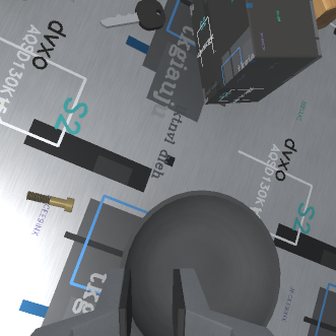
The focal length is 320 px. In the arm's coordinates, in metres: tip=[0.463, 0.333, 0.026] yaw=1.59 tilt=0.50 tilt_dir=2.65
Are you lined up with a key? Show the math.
Key: at (140, 16)
Where the gripper would land: (123, 274)
Error right in the picture ~ 0.015 m
Error up in the picture ~ 0.180 m
Picture right, in the arm's axes = (cos(yaw), sin(yaw)) = (cos(1.59), sin(1.59)) = (-0.019, 1.000)
Picture up, in the arm's axes = (-sin(yaw), cos(yaw)) = (-1.000, -0.019)
Move = error right * picture right + error up * picture up = 0.015 * (-0.019, 1.000) + 0.180 * (-1.000, -0.019) = (-0.180, 0.012) m
New position = tip + move = (0.463, 0.333) + (-0.180, 0.012) = (0.283, 0.345) m
Length of the move = sqrt((-0.180)**2 + 0.012**2) = 0.180 m
Lined up (within 0.02 m)? 0.180 >= 0.02, so no
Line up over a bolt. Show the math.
Bolt: at (52, 200)
Where the gripper would land: (123, 274)
Error right in the picture ~ -0.042 m
Error up in the picture ~ 0.045 m
Picture right, in the arm's axes = (cos(yaw), sin(yaw)) = (cos(1.59), sin(1.59)) = (-0.019, 1.000)
Picture up, in the arm's axes = (-sin(yaw), cos(yaw)) = (-1.000, -0.019)
Move = error right * picture right + error up * picture up = -0.042 * (-0.019, 1.000) + 0.045 * (-1.000, -0.019) = (-0.044, -0.043) m
New position = tip + move = (0.463, 0.333) + (-0.044, -0.043) = (0.419, 0.290) m
Length of the move = sqrt((-0.044)**2 + (-0.043)**2) = 0.062 m
Lined up before moving (within 0.02 m)? 0.062 >= 0.02, so no
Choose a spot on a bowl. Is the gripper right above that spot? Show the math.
Bowl: at (206, 247)
Where the gripper would land: (123, 274)
Error right in the picture ~ 0.064 m
Error up in the picture ~ 0.015 m
Picture right, in the arm's axes = (cos(yaw), sin(yaw)) = (cos(1.59), sin(1.59)) = (-0.019, 1.000)
Picture up, in the arm's axes = (-sin(yaw), cos(yaw)) = (-1.000, -0.019)
Move = error right * picture right + error up * picture up = 0.064 * (-0.019, 1.000) + 0.015 * (-1.000, -0.019) = (-0.016, 0.064) m
New position = tip + move = (0.463, 0.333) + (-0.016, 0.064) = (0.447, 0.397) m
Length of the move = sqrt((-0.016)**2 + 0.064**2) = 0.066 m
Lined up (within 0.02 m)? 0.066 >= 0.02, so no
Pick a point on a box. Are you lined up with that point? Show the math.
Box: at (253, 32)
Where the gripper would land: (123, 274)
Error right in the picture ~ 0.065 m
Error up in the picture ~ 0.135 m
Picture right, in the arm's axes = (cos(yaw), sin(yaw)) = (cos(1.59), sin(1.59)) = (-0.019, 1.000)
Picture up, in the arm's axes = (-sin(yaw), cos(yaw)) = (-1.000, -0.019)
Move = error right * picture right + error up * picture up = 0.065 * (-0.019, 1.000) + 0.135 * (-1.000, -0.019) = (-0.136, 0.062) m
New position = tip + move = (0.463, 0.333) + (-0.136, 0.062) = (0.327, 0.395) m
Length of the move = sqrt((-0.136)**2 + 0.062**2) = 0.149 m
Lined up (within 0.02 m)? 0.149 >= 0.02, so no
